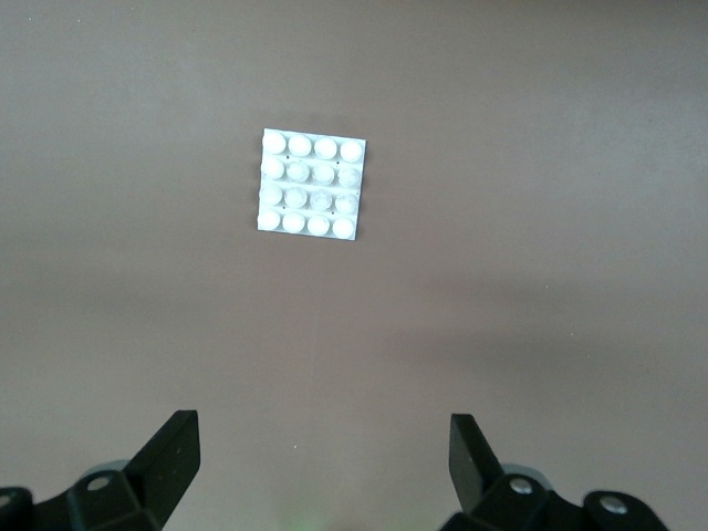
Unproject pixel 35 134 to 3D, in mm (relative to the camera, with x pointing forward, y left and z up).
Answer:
(542, 410, 170)

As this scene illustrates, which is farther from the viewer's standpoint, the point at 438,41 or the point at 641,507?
the point at 438,41

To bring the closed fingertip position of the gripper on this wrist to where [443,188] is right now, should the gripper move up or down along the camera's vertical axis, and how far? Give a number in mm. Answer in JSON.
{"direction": "up", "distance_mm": 161}

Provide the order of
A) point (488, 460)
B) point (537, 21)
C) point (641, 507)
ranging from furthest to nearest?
point (537, 21), point (488, 460), point (641, 507)

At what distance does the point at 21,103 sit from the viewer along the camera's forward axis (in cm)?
53.4

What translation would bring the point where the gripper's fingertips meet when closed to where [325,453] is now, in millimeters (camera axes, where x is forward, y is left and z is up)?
(472, 36, -217)

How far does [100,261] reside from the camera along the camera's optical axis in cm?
57.7

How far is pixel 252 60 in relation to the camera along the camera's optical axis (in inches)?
20.46

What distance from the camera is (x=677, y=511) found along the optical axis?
648 mm

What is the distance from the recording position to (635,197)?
0.550 meters

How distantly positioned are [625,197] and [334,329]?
420 mm

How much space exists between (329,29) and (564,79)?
294mm

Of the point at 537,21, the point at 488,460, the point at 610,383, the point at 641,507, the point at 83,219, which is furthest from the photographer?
the point at 610,383

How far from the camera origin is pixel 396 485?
0.646 metres

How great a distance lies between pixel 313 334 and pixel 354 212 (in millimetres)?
179

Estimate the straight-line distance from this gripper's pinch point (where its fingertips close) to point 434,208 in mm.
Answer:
430

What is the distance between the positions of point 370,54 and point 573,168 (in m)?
0.293

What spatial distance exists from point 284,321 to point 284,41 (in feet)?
1.171

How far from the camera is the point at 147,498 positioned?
0.114 metres

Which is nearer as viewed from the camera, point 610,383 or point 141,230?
point 141,230

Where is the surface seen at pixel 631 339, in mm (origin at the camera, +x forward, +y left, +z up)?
(591, -382, -100)

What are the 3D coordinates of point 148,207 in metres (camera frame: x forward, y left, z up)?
(0.560, 0.274, 0.079)

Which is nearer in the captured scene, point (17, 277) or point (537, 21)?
point (537, 21)

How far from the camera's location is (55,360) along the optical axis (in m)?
0.609

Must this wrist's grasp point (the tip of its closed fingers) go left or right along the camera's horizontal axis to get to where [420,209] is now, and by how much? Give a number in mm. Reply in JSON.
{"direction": "right", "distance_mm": 94}

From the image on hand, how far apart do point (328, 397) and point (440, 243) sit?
27.1cm

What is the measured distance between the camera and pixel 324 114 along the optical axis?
533 mm
